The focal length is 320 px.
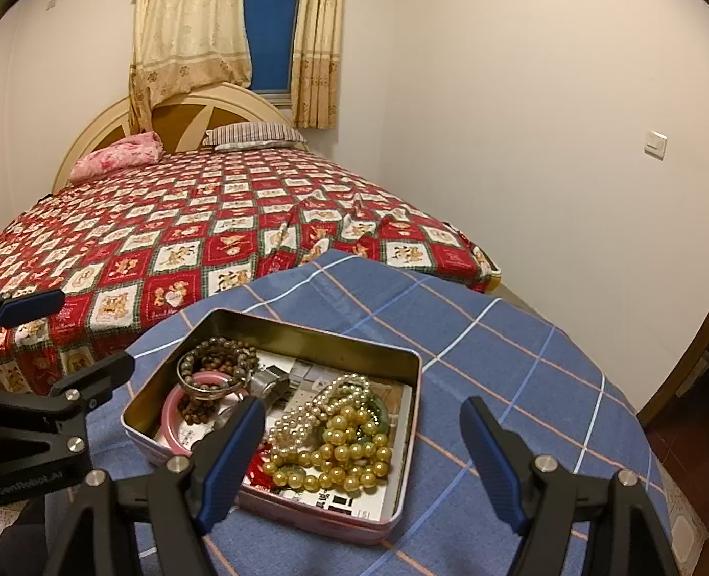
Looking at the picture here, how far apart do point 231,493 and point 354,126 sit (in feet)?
8.409

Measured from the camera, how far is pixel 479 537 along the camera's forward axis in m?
0.152

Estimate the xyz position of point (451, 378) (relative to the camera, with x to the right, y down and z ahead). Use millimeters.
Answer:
(96, 88, 289)

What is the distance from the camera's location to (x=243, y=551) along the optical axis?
0.137 meters

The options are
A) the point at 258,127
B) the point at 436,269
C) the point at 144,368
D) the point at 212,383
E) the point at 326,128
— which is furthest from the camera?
the point at 326,128

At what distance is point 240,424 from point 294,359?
209 millimetres

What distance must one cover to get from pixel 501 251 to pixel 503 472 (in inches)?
62.64

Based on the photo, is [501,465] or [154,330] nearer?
[501,465]

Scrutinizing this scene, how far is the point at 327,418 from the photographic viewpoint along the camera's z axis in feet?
0.680

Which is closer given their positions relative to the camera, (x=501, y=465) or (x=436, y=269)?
(x=501, y=465)

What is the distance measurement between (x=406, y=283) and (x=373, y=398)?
0.198 m

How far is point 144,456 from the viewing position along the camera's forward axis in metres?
0.171

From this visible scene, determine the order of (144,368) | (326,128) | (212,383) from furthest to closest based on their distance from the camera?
(326,128) → (144,368) → (212,383)

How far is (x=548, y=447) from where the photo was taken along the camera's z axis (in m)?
0.215

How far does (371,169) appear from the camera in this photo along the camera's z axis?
8.164ft

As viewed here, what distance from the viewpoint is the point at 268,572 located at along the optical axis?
12.7 cm

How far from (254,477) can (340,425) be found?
75mm

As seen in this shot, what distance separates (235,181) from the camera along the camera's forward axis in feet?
3.163

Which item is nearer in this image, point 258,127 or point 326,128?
point 258,127

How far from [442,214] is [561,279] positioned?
2.888 ft

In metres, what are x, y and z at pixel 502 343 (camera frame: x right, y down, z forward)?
(0.175, 0.063, 0.337)

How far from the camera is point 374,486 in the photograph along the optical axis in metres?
0.188

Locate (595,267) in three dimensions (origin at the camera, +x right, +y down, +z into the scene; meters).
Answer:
(0.973, -0.110, 0.993)
